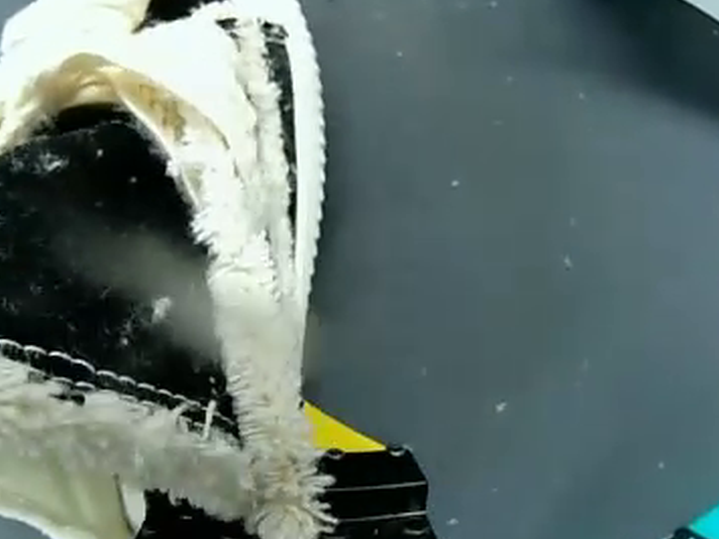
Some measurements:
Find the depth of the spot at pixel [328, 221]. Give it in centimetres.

Approximately 15.1 centimetres.

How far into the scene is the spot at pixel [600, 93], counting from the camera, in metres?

Maybe 0.165 metres.

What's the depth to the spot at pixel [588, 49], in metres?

Its depth is about 0.163 metres.

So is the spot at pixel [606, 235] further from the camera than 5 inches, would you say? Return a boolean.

true

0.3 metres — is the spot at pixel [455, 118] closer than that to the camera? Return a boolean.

true

